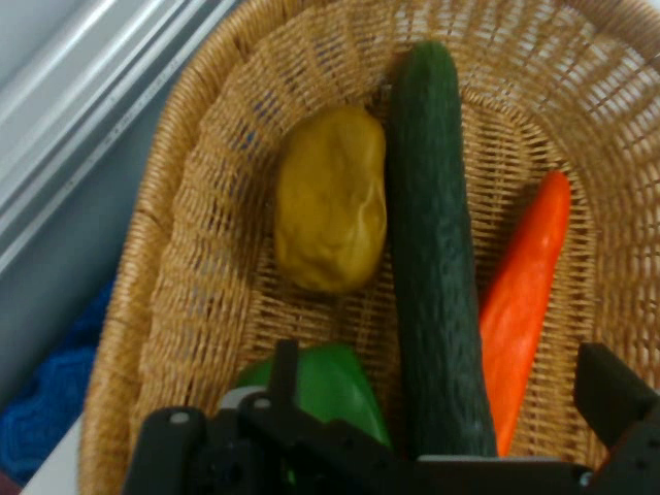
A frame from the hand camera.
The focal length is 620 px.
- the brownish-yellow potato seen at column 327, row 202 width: 0.050 m.
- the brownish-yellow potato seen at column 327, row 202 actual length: 0.088 m.
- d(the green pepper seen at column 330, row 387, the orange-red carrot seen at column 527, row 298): 0.107 m.
